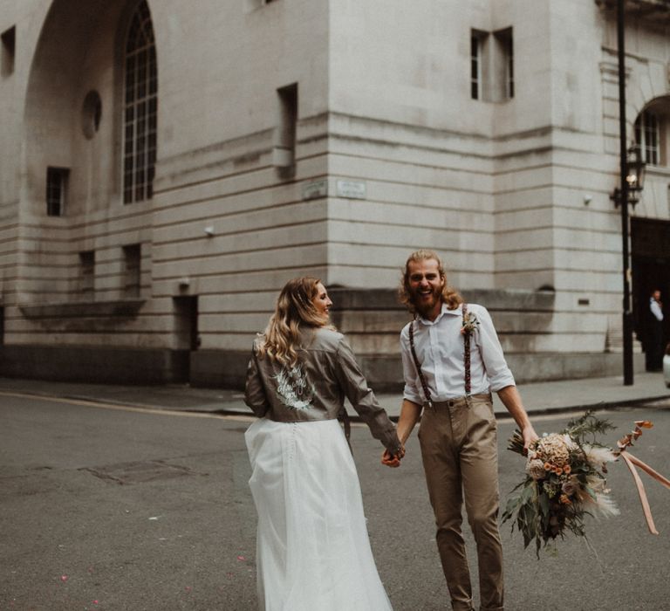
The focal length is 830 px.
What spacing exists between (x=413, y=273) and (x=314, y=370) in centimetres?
75

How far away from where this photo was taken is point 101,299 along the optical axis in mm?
28719

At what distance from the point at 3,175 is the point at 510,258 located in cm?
2065

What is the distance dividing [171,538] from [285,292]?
2.95m

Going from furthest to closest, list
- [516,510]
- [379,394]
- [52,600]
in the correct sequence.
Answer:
[379,394] → [52,600] → [516,510]

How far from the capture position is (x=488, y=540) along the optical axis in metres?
4.21

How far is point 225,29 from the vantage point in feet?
72.1

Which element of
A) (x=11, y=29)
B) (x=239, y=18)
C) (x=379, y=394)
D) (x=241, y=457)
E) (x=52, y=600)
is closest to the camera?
(x=52, y=600)

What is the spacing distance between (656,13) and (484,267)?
8.22 meters

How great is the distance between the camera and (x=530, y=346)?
65.9 ft

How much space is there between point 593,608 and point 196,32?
2114 cm

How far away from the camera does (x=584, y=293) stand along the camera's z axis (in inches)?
829

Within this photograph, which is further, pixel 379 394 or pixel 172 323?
pixel 172 323

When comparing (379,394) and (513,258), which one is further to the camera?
(513,258)

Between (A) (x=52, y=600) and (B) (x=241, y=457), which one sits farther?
(B) (x=241, y=457)

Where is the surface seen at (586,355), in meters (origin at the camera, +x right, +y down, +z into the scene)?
(6.29, 1.25, 20.77)

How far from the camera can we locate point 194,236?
2267 centimetres

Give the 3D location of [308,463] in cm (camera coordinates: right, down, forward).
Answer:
(-13, 79, 418)

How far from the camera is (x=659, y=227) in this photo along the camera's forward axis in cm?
2362

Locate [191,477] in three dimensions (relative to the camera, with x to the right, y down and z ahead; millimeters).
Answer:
(-1520, 1816, 8797)

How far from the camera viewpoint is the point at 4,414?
15758mm

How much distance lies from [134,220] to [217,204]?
685 centimetres

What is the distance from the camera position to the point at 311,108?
19406 millimetres
